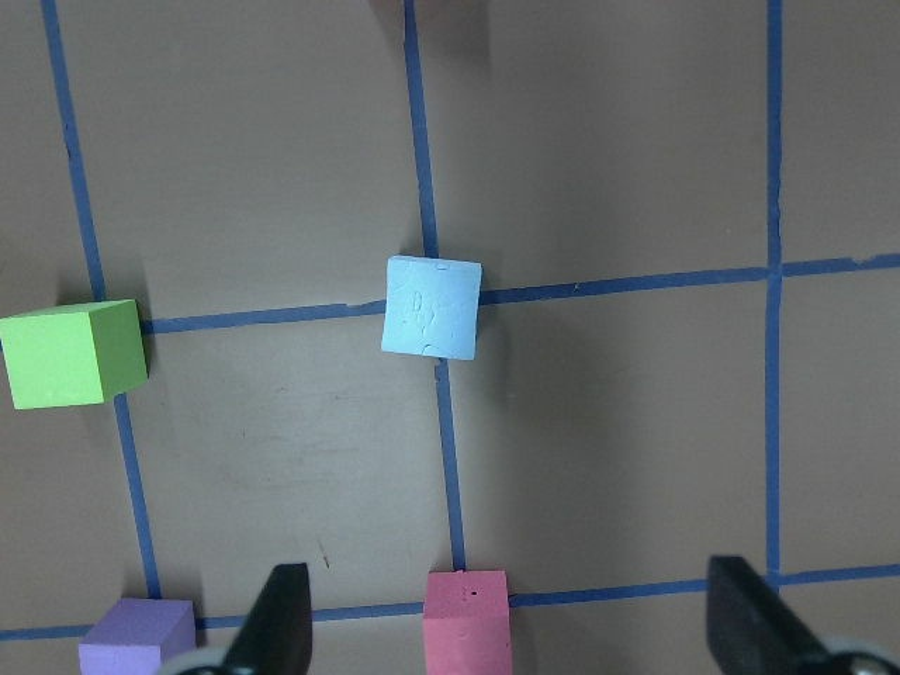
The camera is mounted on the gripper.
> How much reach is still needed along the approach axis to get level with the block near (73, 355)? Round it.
About 25 centimetres, forward only.
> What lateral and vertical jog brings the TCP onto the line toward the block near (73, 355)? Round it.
Shift 25 centimetres to the left and 2 centimetres up.
